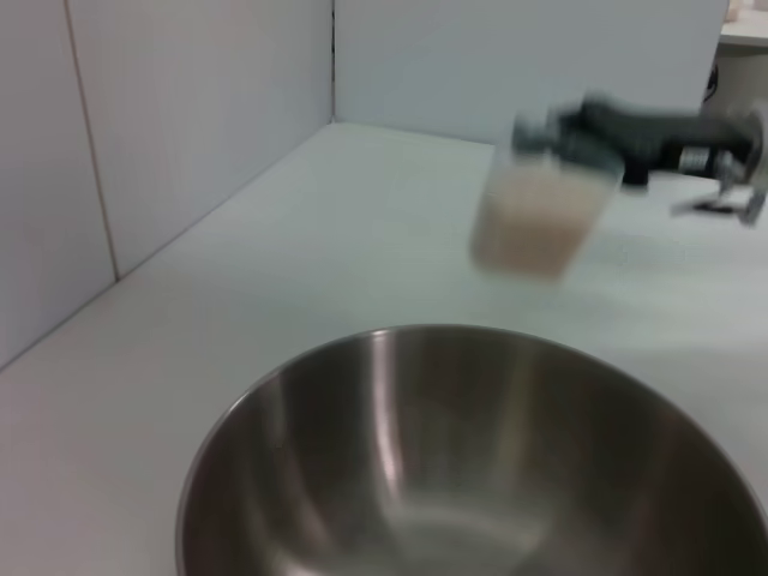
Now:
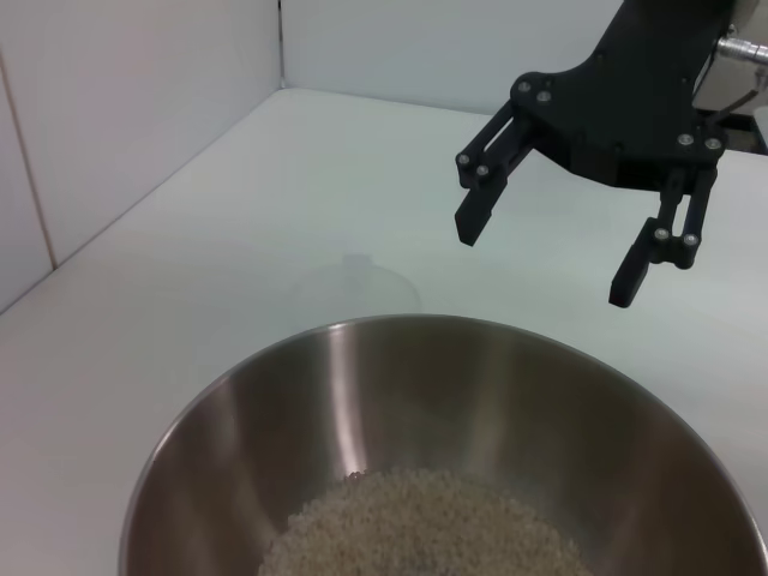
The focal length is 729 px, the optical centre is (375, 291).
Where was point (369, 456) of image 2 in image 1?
[404, 456]
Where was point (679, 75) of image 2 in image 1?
moved
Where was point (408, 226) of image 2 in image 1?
[446, 252]
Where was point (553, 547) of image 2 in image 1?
[573, 546]
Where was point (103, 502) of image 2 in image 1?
[161, 484]
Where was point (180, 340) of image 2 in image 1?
[233, 346]
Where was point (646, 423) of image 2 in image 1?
[662, 430]
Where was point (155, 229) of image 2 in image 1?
[212, 247]
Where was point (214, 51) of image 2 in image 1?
[272, 86]
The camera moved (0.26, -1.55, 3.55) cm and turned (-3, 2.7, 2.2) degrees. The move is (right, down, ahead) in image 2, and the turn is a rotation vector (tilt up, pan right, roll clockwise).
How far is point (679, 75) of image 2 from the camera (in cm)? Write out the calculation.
Same point in image 1: it moved, so can't triangulate
Depth: about 29.4 cm
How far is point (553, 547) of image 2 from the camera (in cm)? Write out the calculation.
Same point in image 1: (573, 546)
Lens distortion: small
Corrected for the turn = (573, 546) rotated by (3, -2.7, -2.2) degrees = (542, 494)
Parallax in y = 494 - 547 = -53 px
Pixels from centre = 494 - 291 = 203 px
Depth = (focal length * move down - pixels from centre * move ahead) / parallax = (729 * (-1.55) - 203 * 3.55) / (-53) = (-1129.95 - 720.65) / (-53) = -1850.6 / (-53) = 34.9 cm
